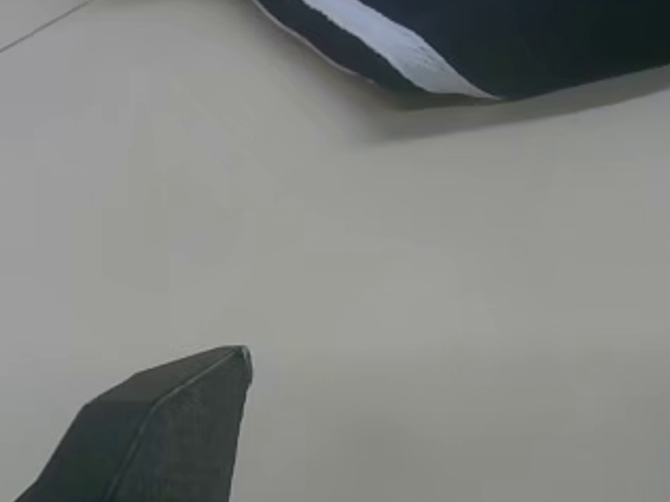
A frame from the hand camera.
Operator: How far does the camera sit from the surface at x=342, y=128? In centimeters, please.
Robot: 22.2 centimeters
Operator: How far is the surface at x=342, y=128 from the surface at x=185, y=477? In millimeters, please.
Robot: 152 millimeters
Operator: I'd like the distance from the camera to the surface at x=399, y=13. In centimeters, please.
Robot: 21.2 centimeters
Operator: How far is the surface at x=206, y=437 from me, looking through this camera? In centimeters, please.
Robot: 8.9 centimeters
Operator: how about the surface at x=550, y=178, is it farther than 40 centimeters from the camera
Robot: no
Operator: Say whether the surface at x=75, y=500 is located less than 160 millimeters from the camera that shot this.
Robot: yes
